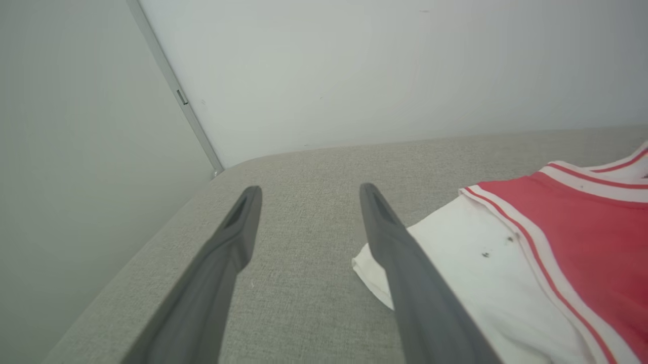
Question: What's the camera's distance to the spot at pixel 155,30 in centimeters? No need to be exact. Say it as you would aloud.
Answer: fifty-three centimetres

Question: Distance from camera: which is greater, the spot at pixel 97,334 or the spot at pixel 353,77?
Answer: the spot at pixel 353,77

Question: The spot at pixel 249,131 to the spot at pixel 155,30, how far in centimeters? No need to be exact. Say it as you would aloud.
Answer: thirty centimetres

Question: From this vantage point, how far off is the spot at pixel 59,219 in centimeters? No need to be exact. Say it as you would aloud.
Answer: thirty-six centimetres

Question: Report the depth value at the spot at pixel 325,326. Use centimeters. No need to be exact. Say it as you would aloud.
Answer: seventeen centimetres

